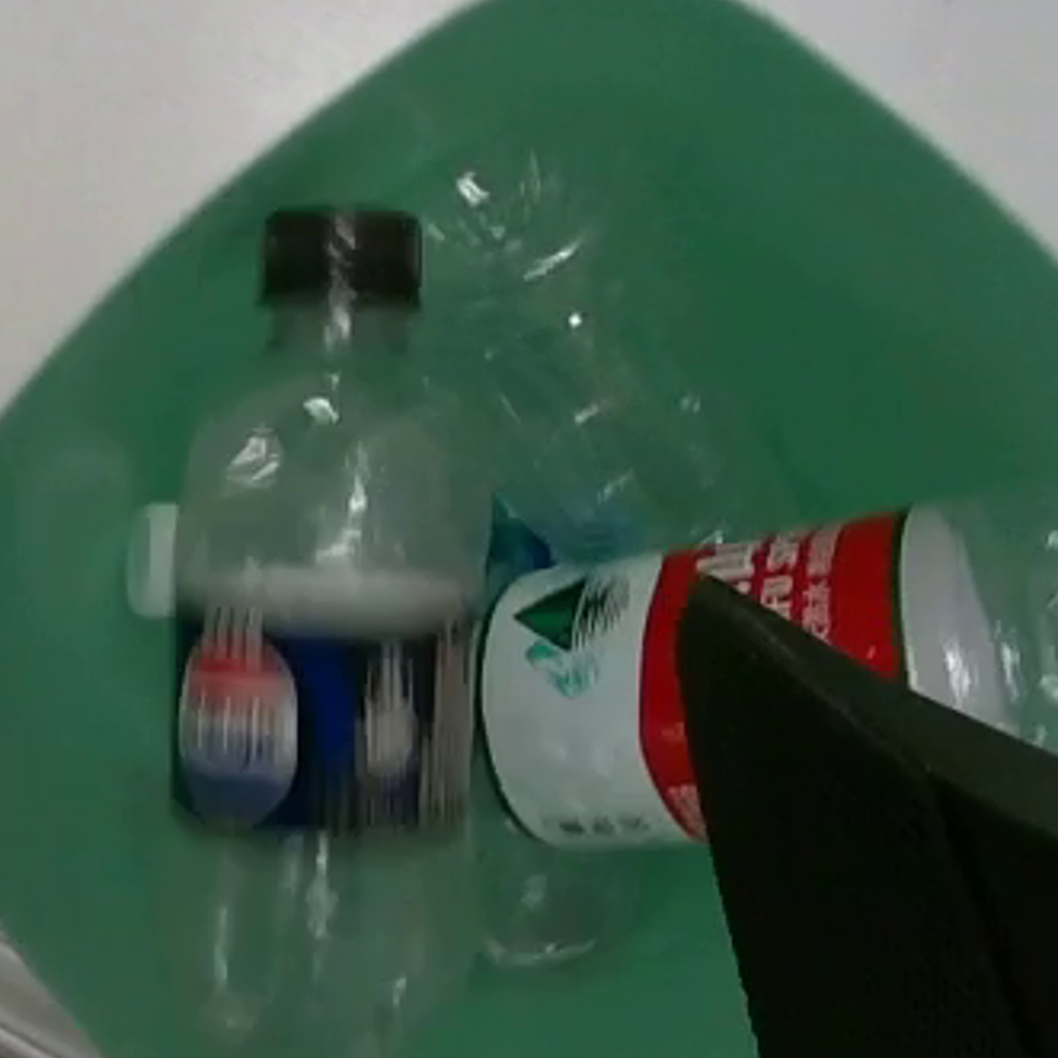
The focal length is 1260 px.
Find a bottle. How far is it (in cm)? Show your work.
Pixel: (330, 506)
Edge pixels: (177, 630), (468, 640)
Span in pixels = sqrt((468 - 177)^2 + (640 - 630)^2) = 291 px
True span ≈ 5.2 cm
Distance from the camera = focal length * true span / span in pixels = 1260 * 5.2 / 291 = 22.5 cm
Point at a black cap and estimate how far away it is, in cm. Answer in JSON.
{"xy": [302, 234], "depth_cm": 22.2}
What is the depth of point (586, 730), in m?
0.259
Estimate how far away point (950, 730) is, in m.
0.097
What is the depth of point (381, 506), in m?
0.219
